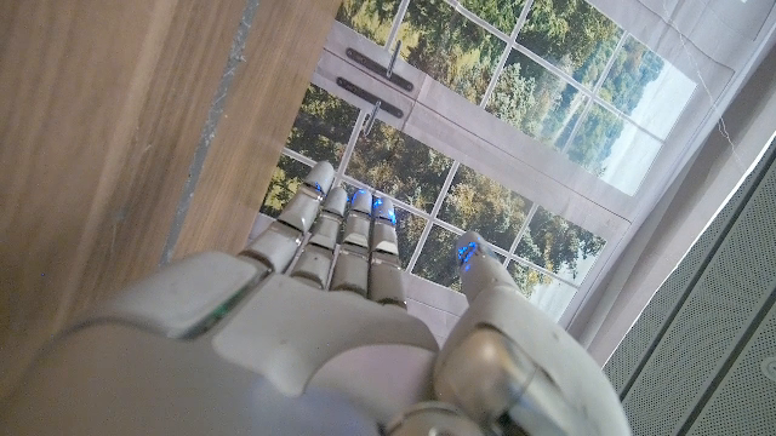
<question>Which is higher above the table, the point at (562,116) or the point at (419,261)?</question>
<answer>point at (562,116)</answer>
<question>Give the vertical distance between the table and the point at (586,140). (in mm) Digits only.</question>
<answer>509</answer>
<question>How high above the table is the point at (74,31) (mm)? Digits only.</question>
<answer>0</answer>
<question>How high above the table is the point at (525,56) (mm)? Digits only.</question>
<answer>316</answer>
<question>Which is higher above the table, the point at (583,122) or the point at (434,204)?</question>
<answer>point at (583,122)</answer>
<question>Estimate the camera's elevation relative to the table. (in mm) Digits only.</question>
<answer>111</answer>
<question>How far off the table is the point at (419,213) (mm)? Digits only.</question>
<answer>268</answer>
